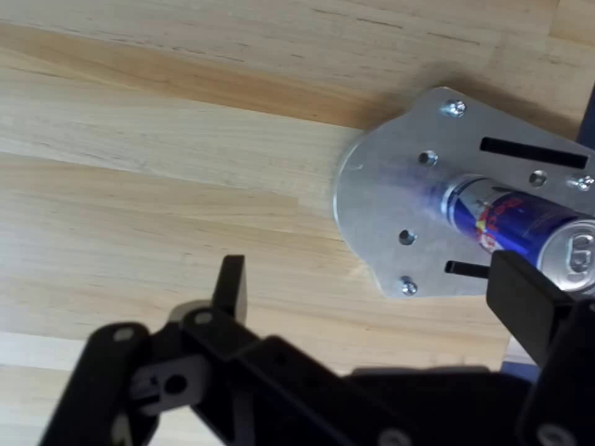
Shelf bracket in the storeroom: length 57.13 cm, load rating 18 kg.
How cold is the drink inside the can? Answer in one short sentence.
The photo can't show how cold the drink is.
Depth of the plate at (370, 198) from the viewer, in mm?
389 mm
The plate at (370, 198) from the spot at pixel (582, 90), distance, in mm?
206 mm
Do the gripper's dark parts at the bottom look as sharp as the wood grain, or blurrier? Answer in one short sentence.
The gripper's dark parts look blurrier than the wood grain.
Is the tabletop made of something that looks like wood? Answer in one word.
Yes
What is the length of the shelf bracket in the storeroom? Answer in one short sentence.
The shelf bracket is 57.13 cm long.
